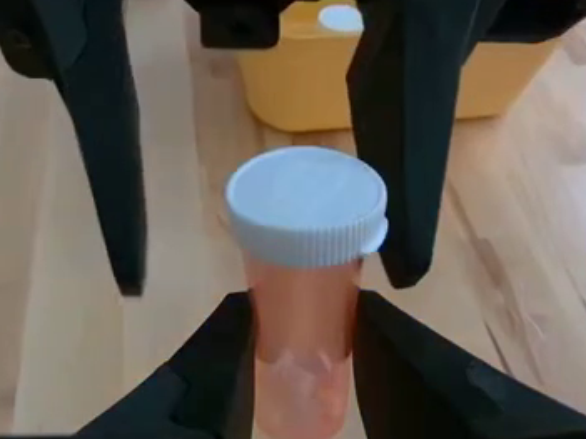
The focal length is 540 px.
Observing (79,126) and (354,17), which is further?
(354,17)

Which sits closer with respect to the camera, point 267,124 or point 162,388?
point 162,388

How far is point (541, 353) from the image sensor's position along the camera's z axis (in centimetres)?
26.0

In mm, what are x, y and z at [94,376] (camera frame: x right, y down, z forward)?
(-88, 69, 234)

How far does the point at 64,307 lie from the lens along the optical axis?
253mm

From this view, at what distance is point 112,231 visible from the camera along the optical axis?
3.33 inches

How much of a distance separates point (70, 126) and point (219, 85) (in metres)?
0.100

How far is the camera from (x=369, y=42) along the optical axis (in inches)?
5.08

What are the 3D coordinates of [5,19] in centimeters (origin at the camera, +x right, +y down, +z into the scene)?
(-6.1, -4.2, 11.2)

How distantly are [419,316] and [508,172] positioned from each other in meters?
0.121

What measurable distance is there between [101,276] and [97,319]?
25 millimetres

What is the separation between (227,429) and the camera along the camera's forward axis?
2.50 inches

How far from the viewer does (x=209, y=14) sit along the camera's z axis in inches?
5.28

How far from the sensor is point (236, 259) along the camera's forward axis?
279mm

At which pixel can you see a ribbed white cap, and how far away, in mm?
(309, 202), 84 mm

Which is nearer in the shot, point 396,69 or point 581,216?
point 396,69

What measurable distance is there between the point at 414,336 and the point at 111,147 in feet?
0.186

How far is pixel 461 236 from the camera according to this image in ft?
0.984
